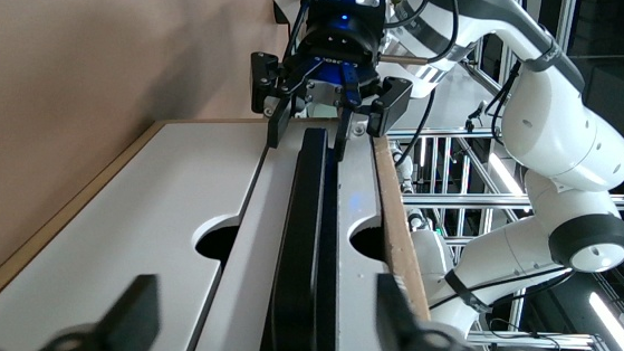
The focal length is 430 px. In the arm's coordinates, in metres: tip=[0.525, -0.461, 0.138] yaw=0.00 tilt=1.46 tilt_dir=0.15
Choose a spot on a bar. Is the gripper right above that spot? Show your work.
Bar: pixel (301, 276)
Where the gripper would land: (267, 288)
Offset right in the picture ≈ -0.006 m (measured in the arm's xy plane; from this camera angle, the point appears right of the landing spot)
Offset up in the picture ≈ 0.006 m
Picture right, in the arm's axes = (cos(yaw), sin(yaw)) = (cos(0.00), sin(0.00)) = (1.000, 0.000)
Picture up, in the arm's axes = (-sin(yaw), cos(yaw)) = (0.000, 1.000)
Move = offset right × picture right + offset up × picture up = -0.006 × (1.000, 0.000) + 0.006 × (0.000, 1.000) = (-0.006, 0.006) m
Target = tip + move = (0.525, -0.461) + (-0.006, 0.006) = (0.519, -0.455) m
Length of the move = √((-0.006)² + 0.006²) = 0.008 m
Lined up (within 0.02 m)? 0.008 < 0.02, so yes
